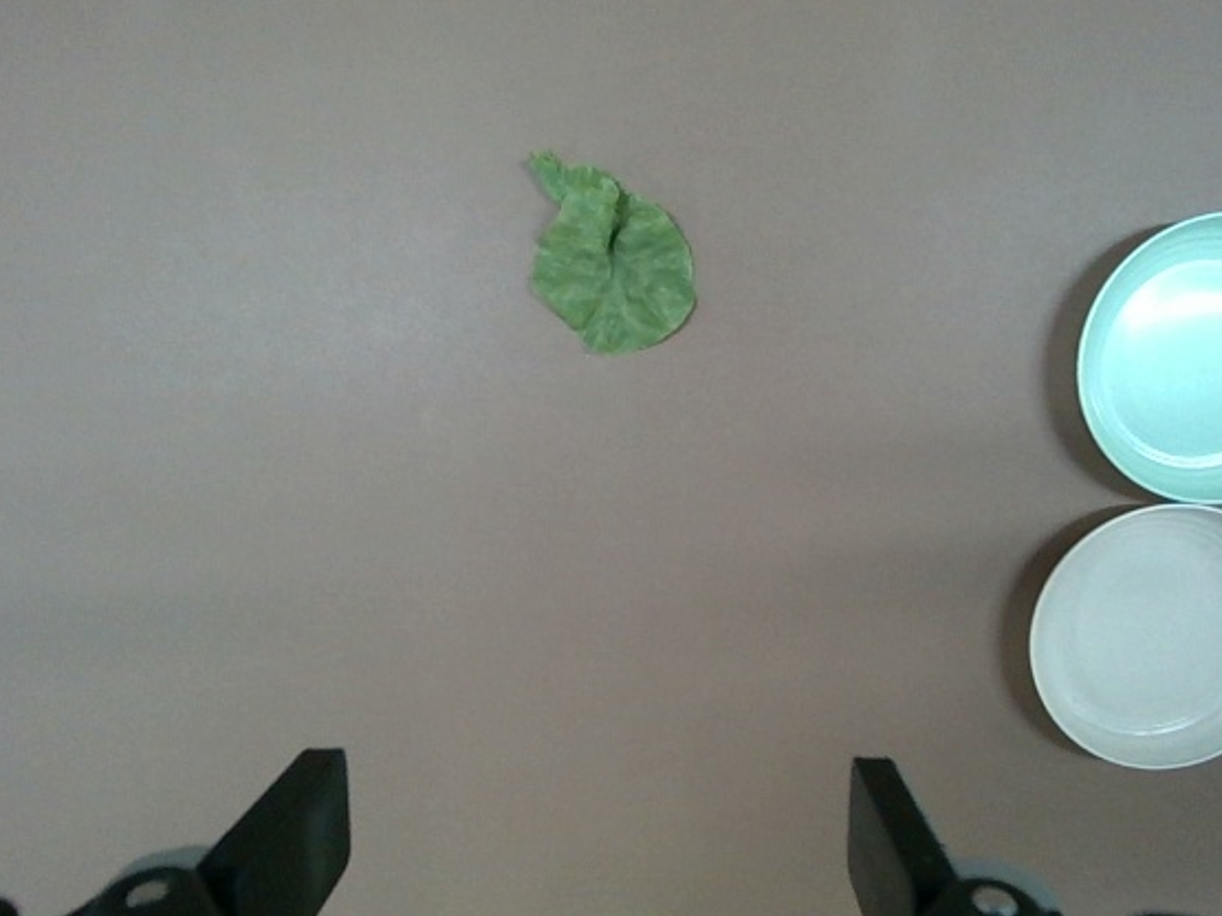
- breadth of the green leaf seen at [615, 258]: 10.5 cm
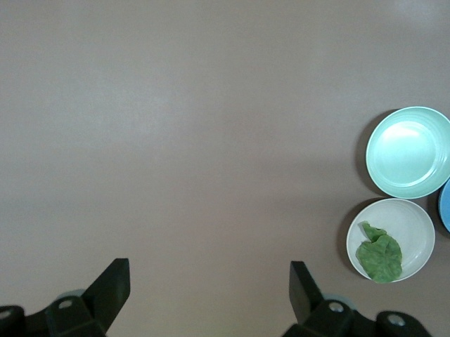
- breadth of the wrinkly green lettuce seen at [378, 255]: 9.5 cm
